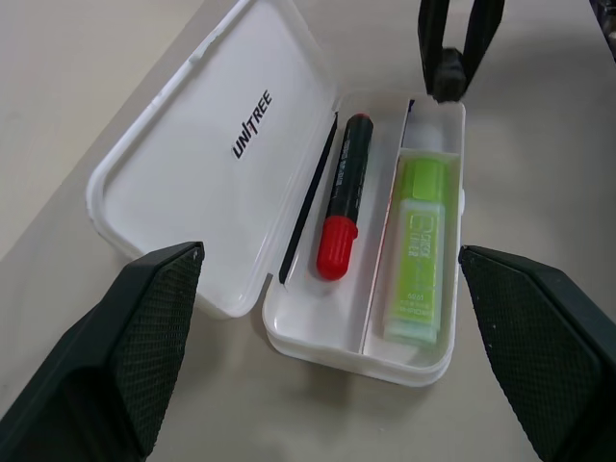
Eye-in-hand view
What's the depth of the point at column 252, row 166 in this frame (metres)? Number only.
0.190

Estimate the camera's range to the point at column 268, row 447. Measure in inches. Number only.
6.2

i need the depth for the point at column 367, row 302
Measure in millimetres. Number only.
188

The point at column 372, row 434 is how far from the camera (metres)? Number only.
0.155

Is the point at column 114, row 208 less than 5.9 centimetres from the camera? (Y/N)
N

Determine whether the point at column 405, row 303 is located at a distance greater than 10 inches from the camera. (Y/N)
N

